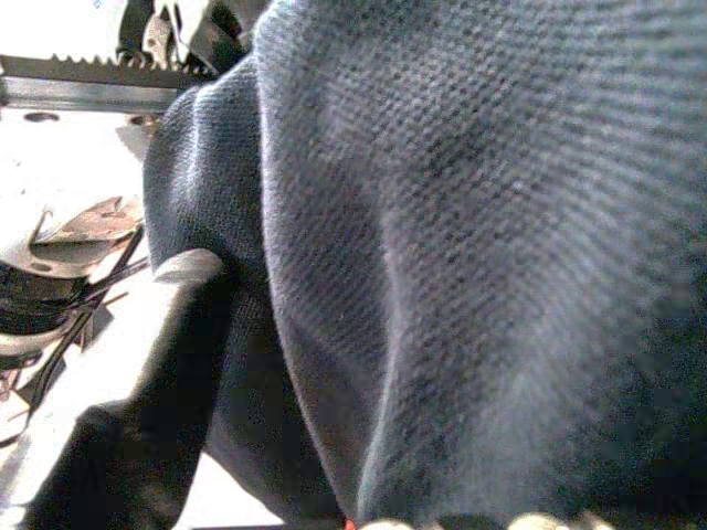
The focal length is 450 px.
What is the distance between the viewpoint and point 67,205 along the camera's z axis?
15.6 cm

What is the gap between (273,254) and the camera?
7.1cm

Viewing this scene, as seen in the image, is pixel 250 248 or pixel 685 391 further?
pixel 250 248

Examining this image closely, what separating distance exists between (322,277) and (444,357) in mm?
22

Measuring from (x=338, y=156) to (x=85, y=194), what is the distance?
0.126 meters

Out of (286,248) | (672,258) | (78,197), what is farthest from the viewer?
(78,197)

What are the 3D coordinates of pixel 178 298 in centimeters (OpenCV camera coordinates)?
(-2.8, 0.6, 7.1)

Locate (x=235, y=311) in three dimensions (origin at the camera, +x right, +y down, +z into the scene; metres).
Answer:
(-0.024, 0.011, 0.092)

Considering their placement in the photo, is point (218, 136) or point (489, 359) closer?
point (489, 359)

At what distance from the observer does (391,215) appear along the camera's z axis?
0.191ft

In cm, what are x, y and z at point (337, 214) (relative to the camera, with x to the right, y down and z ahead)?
(-0.2, -0.6, 6.3)

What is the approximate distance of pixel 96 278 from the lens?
0.190 metres

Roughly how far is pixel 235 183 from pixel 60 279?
0.483 ft

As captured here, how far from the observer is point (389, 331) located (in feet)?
0.209

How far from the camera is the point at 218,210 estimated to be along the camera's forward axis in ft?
0.298

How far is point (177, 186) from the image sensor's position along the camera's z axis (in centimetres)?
9.8

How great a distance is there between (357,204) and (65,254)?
0.158m

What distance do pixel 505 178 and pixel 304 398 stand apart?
5.5 cm

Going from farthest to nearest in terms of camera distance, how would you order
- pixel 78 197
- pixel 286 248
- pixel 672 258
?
pixel 78 197, pixel 286 248, pixel 672 258

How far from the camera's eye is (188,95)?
0.097m

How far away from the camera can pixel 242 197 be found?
0.087 metres

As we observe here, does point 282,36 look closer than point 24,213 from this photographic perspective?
Yes

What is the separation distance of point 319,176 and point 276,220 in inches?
0.41
